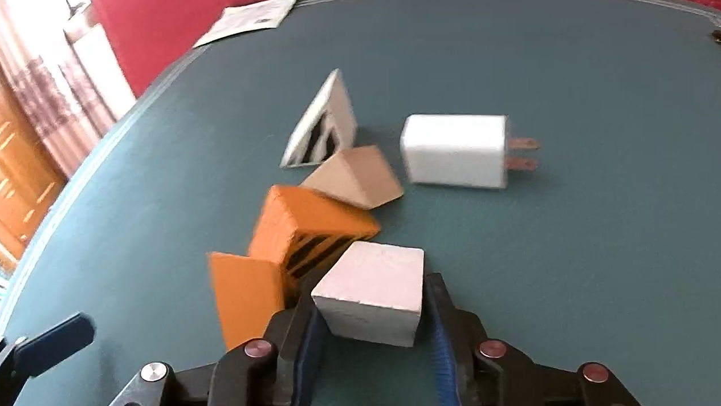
The estimated width of the white block at pixel x=370, y=296 is 32 mm.
The depth of the paper slip is 400 mm.
Measured from the camera, the white block at pixel x=370, y=296 is 101 mm away.
